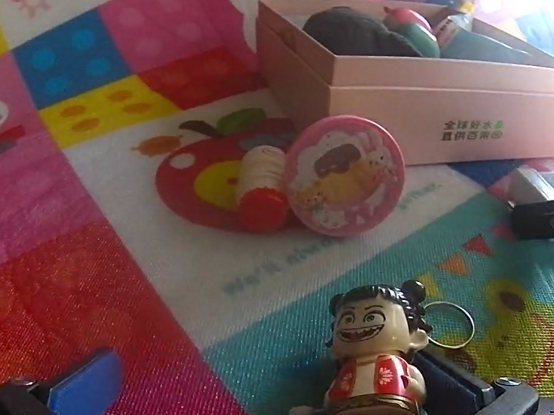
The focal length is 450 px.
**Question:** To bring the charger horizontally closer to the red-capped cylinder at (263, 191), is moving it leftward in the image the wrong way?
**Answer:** No.

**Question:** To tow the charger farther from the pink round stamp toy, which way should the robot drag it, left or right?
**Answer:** Right.

